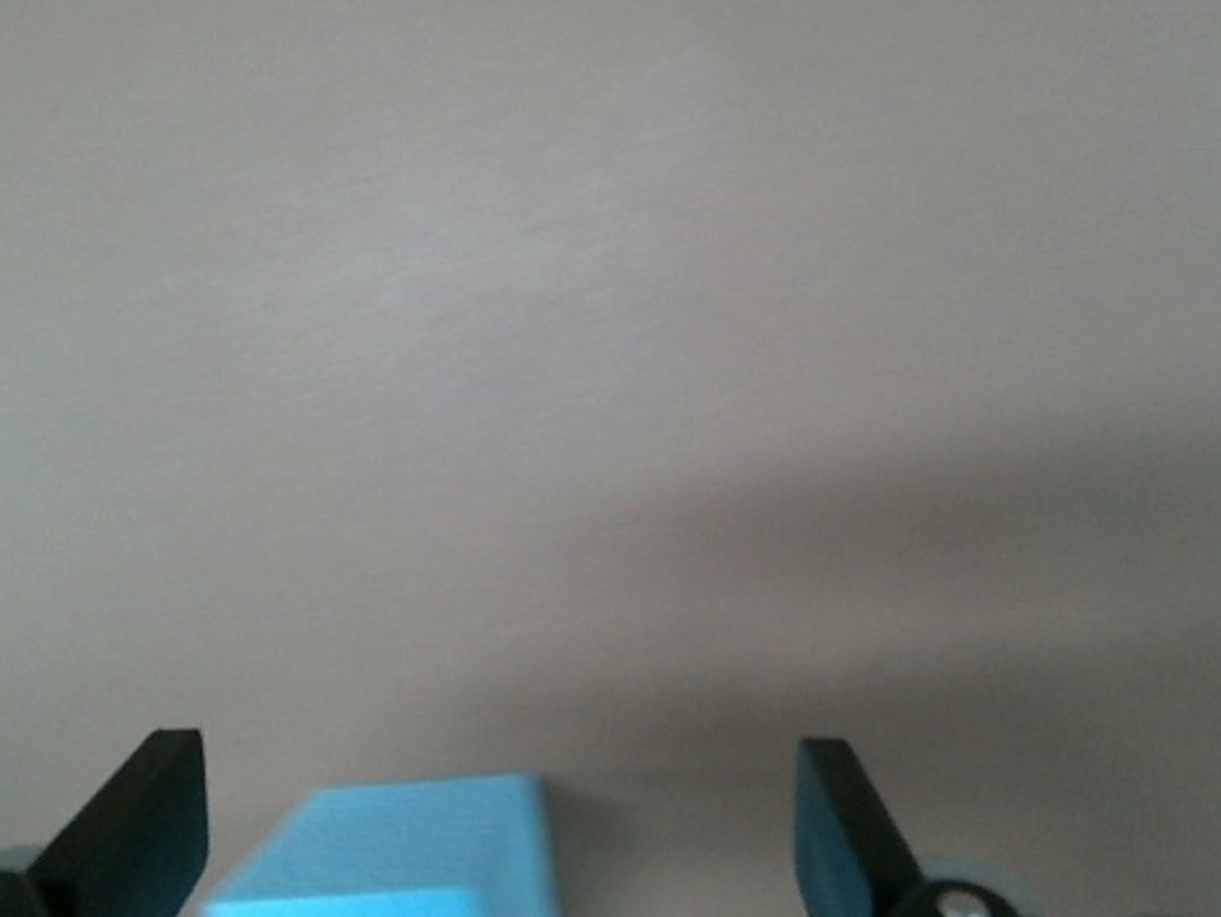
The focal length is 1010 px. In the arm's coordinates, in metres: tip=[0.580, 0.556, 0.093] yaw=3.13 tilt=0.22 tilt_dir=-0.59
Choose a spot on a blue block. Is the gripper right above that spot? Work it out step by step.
Blue block: at (398, 894)
Where the gripper would land: (597, 624)
Gap right in the image ≈ -0.032 m
Gap up in the image ≈ -0.043 m
Image right, in the arm's axes = (cos(yaw), sin(yaw)) = (cos(3.13), sin(3.13)) = (-1.000, 0.012)
Image up, in the arm's axes = (-sin(yaw), cos(yaw)) = (-0.012, -1.000)
Move = gap right × image right + gap up × image up = -0.032 × (-1.000, 0.012) + (-0.043) × (-0.012, -1.000) = (0.033, 0.043) m
Goal = tip + move = (0.580, 0.556) + (0.033, 0.043) = (0.613, 0.599) m
Distance to move = √(0.033² + 0.043²) = 0.054 m
Lined up (within 0.02 m)? 0.054 ≥ 0.02, so no
